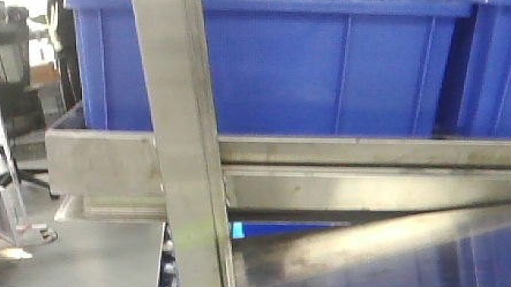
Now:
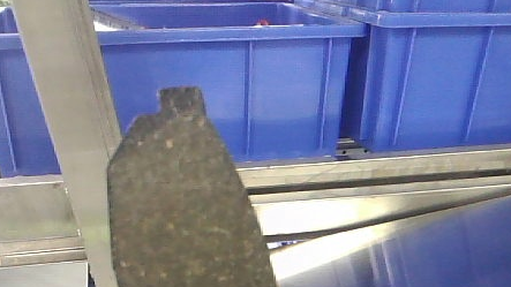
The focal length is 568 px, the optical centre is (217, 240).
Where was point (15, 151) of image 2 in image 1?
[109, 115]
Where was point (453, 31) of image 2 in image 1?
out of view
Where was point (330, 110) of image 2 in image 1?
[427, 95]
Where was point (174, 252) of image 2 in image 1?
moved
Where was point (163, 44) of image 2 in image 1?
[262, 13]
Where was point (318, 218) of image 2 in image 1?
[407, 197]
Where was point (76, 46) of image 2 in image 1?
out of view
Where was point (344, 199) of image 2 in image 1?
[437, 179]
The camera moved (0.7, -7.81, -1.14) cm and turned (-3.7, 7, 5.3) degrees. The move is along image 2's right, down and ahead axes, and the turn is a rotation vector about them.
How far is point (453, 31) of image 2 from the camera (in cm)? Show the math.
Same point in image 1: out of view, so can't triangulate
Estimated depth ≈ 66.9 cm
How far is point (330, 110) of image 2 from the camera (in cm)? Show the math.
Same point in image 1: (427, 95)
Lens distortion: small
Corrected for the turn = (427, 95) rotated by (3.7, -7, -5.3) degrees = (339, 46)
Shift in y = 46 - 110 = -64 px
Pixels from centre = 46 - 240 = -194 px
Depth = (focal length * move down - pixels from centre * move ahead) / shift = (568 * (-7.81) - (-194) * (-1.14)) / (-64) = (-4436.08 - 221.16) / (-64) = -4657.24 / (-64) = 72.8 cm
